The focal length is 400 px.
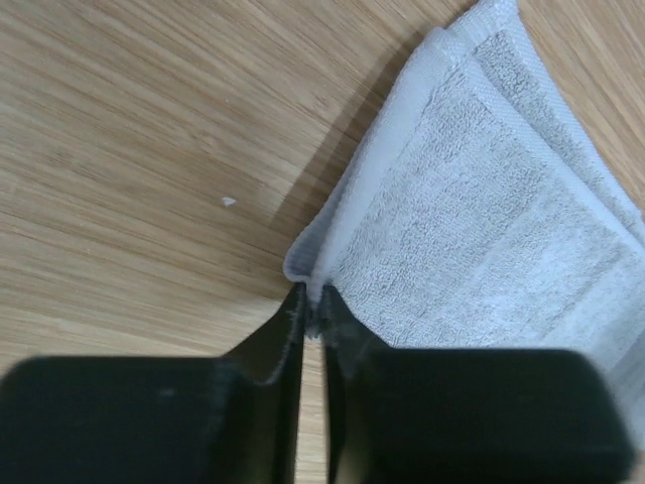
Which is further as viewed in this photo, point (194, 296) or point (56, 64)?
point (194, 296)

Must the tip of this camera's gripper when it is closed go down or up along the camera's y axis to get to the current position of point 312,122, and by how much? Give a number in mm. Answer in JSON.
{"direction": "up", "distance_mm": 57}

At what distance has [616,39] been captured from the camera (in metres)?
0.16

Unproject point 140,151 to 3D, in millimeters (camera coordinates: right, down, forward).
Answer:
(-52, -26, 111)

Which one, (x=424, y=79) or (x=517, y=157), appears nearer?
(x=424, y=79)

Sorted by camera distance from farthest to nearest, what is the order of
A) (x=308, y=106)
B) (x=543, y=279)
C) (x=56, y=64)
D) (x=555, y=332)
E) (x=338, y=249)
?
(x=555, y=332), (x=543, y=279), (x=338, y=249), (x=308, y=106), (x=56, y=64)

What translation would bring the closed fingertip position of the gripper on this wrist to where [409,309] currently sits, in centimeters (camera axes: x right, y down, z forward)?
(4.0, 0.9, 2.0)

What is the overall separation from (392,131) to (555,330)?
16.0 centimetres

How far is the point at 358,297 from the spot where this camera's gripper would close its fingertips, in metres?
0.02

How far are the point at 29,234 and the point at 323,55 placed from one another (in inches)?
3.87

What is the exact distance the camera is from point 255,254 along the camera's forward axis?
0.454 feet

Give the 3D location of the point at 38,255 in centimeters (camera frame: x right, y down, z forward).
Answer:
(-8.1, 0.3, 11.2)

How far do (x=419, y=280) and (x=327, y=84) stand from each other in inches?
3.40

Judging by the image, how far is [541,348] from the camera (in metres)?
0.22

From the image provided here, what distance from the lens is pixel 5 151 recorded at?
99 millimetres

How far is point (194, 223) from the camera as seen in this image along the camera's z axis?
0.411 ft

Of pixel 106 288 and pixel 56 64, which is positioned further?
pixel 106 288

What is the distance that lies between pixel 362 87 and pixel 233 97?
0.04 m

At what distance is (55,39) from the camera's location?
0.09 metres

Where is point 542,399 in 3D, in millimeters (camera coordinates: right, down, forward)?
(18, 13, 32)

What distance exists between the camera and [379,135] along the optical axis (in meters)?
0.13

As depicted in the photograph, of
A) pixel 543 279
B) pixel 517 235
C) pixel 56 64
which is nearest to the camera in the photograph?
pixel 56 64

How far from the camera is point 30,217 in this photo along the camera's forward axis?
0.352ft

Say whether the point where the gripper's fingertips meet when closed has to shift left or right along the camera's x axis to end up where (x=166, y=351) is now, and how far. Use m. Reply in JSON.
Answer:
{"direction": "left", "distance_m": 0.053}

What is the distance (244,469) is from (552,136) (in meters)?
0.17

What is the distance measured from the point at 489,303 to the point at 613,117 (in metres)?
0.10

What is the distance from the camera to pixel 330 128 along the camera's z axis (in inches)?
5.08
